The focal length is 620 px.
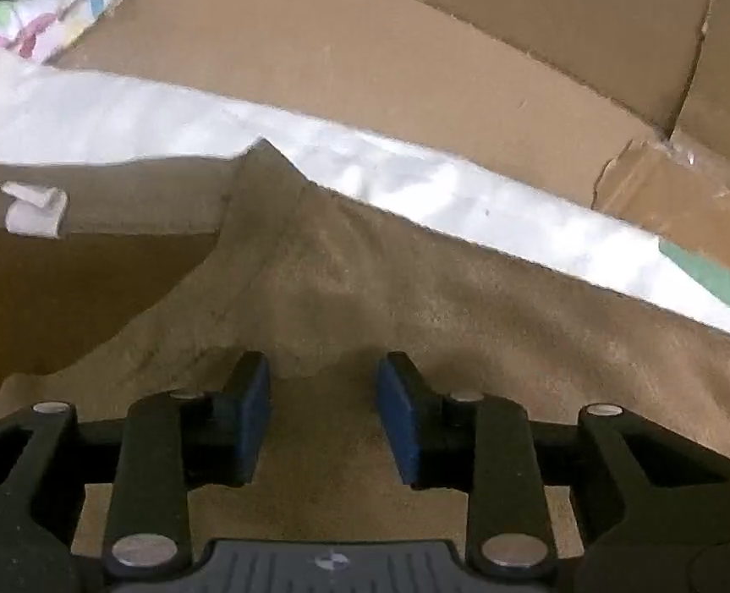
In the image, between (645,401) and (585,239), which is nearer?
(645,401)

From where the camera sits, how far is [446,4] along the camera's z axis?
26.9 centimetres

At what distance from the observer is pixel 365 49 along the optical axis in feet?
0.877

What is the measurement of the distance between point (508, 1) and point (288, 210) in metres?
0.145

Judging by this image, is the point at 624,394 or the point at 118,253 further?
the point at 118,253

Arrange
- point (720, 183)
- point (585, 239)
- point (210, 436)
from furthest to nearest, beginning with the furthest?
point (720, 183) → point (585, 239) → point (210, 436)

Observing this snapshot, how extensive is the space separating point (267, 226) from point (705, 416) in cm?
13.0

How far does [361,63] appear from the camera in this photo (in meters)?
0.263

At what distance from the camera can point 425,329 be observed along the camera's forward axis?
6.33 inches

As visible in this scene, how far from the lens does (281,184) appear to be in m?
0.177

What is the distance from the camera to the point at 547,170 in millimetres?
225

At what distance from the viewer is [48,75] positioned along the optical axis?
246 mm

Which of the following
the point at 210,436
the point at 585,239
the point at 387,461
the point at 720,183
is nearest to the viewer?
the point at 210,436

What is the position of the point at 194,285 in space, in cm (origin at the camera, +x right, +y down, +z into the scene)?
(-4.8, -0.3, 17.4)

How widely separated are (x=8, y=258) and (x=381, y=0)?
20.9 cm

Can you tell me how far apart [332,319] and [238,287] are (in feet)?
0.093

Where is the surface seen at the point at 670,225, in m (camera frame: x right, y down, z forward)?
(0.107, -0.022, 0.201)

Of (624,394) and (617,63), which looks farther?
(617,63)

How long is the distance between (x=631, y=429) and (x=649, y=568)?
1.34 inches

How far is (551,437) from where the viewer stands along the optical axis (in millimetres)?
93

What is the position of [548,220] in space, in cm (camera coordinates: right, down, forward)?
(5.7, -2.3, 18.8)

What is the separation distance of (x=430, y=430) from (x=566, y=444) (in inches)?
0.85

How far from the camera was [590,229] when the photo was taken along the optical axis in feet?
0.607
